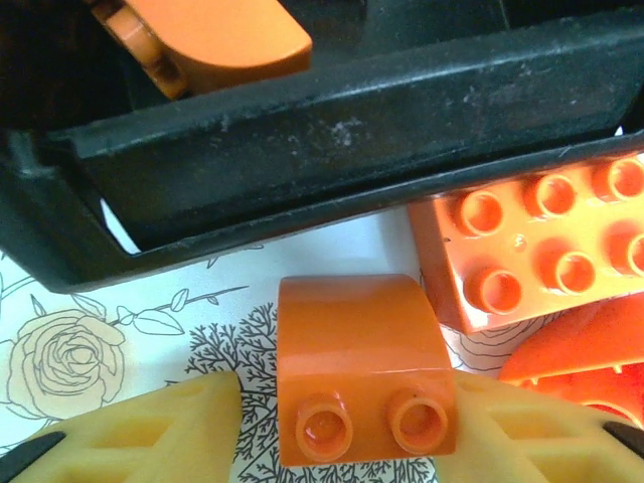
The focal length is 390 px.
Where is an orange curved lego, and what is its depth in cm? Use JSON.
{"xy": [195, 45], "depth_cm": 6.4}
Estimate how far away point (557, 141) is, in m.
0.069
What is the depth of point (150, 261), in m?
0.063
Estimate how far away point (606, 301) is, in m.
0.095
